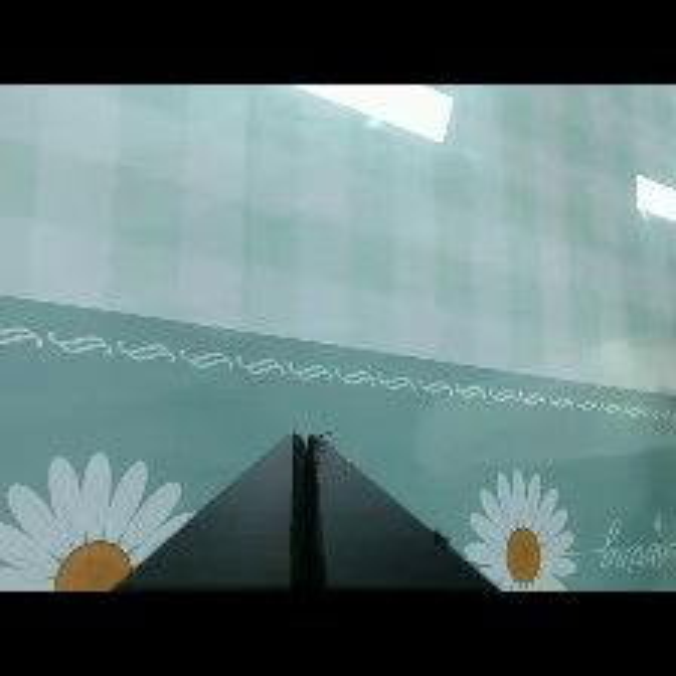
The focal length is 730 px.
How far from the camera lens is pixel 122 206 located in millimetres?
376

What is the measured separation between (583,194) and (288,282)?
1.076ft

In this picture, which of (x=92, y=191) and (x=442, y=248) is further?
(x=442, y=248)

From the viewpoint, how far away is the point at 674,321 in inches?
26.75

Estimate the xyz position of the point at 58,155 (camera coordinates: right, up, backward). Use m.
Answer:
(-0.128, 0.097, -0.361)

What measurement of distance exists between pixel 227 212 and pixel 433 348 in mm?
170

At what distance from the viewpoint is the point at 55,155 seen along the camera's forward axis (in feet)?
1.180

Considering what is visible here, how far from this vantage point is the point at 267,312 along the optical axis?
418mm

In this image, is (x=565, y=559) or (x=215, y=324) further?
(x=565, y=559)

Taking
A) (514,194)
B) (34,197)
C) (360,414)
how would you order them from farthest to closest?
1. (514,194)
2. (360,414)
3. (34,197)

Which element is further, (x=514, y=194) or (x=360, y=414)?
(x=514, y=194)

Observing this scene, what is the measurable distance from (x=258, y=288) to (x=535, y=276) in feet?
0.838

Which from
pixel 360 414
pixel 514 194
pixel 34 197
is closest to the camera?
pixel 34 197

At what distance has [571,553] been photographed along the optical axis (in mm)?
545

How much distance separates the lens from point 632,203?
26.32 inches

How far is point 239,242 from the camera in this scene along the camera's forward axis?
0.414 meters

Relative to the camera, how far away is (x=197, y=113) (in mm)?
412

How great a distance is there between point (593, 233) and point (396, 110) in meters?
0.226

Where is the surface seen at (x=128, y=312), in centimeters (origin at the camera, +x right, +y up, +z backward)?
(-9.5, 1.9, -36.9)

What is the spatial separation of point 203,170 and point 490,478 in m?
0.282

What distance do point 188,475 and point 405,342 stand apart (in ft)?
0.578

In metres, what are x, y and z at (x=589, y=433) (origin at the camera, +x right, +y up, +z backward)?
(0.220, -0.067, -0.581)

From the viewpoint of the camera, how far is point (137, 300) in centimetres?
37.3
